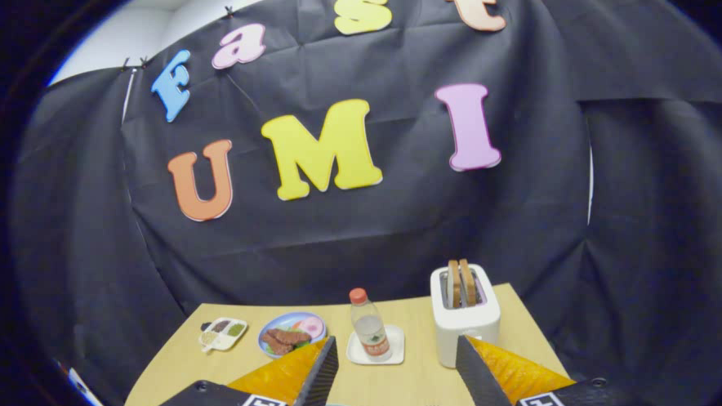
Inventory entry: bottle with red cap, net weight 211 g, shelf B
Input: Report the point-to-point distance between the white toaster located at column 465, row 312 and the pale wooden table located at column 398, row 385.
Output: 235 millimetres
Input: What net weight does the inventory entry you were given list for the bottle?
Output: 211 g
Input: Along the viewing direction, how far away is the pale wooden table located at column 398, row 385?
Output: 400 millimetres
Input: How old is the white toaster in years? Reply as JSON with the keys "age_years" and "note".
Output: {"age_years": null, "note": "The toaster's age can't be told from the photo."}
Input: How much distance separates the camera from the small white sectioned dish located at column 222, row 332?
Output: 630 millimetres
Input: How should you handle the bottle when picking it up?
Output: Grip it gently around the middle and keep it upright as you lift it.
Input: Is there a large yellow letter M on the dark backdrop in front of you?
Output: Yes, there is.
